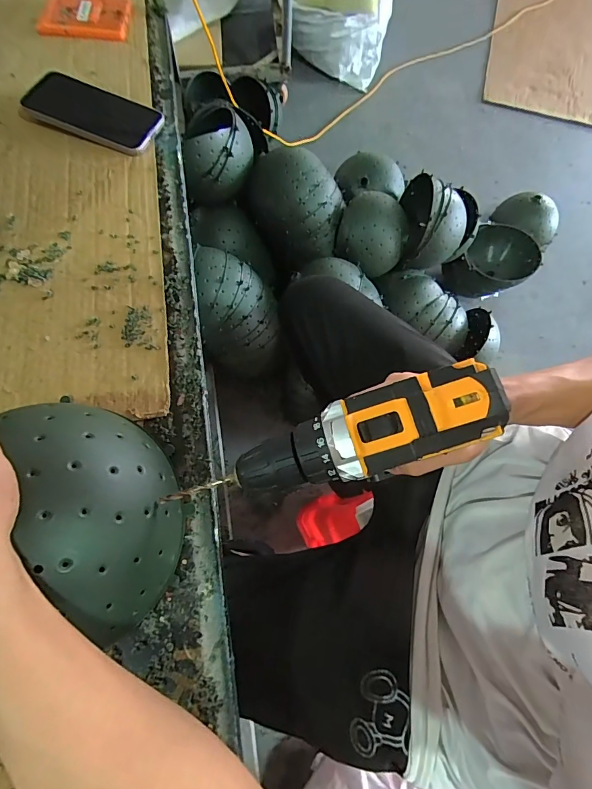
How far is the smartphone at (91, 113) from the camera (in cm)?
51.2
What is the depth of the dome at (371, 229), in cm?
99.6
